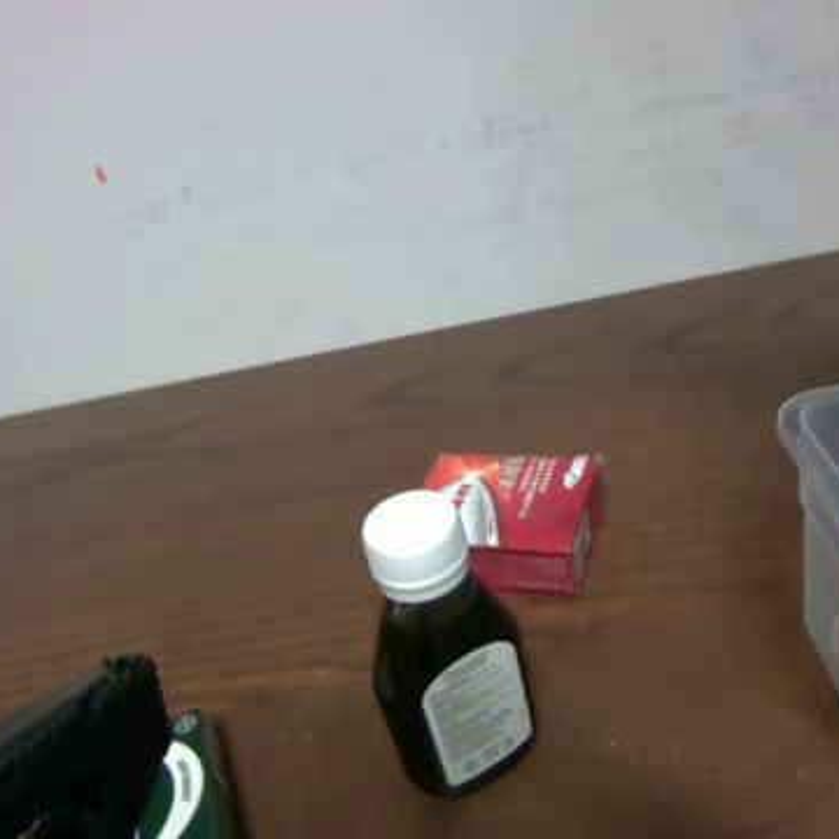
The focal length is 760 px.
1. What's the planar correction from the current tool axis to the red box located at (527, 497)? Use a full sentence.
Move the gripper 11 millimeters to the right and 113 millimeters down.
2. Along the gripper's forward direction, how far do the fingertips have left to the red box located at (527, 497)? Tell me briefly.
Roughly 228 millimeters ahead of the tips.
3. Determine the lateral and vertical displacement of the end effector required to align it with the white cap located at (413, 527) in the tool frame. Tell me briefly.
It's 26 millimeters to the left and 53 millimeters down.
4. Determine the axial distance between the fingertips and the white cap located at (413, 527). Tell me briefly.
Around 114 millimeters to go.
